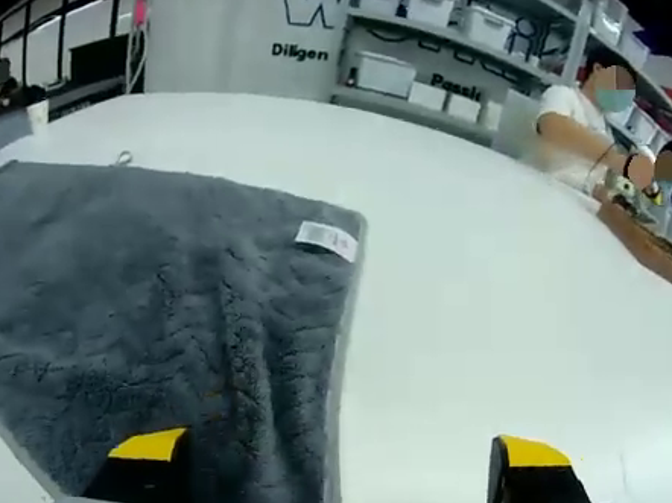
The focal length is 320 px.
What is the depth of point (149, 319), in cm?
18.4
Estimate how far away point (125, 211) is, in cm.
26.9
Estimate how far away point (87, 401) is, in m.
0.133
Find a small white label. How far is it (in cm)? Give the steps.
Position in the image: (315, 233)
Edge pixels: (300, 228), (356, 249)
Size in the image = √((356 - 300)² + (249 - 228)²) = 60 px
Real size ≈ 5.2 cm
Distance = focal length × real size / size in the image = 320 × 5.2 / 60 = 27.7 cm
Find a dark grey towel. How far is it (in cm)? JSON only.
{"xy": [105, 304], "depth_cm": 18.5}
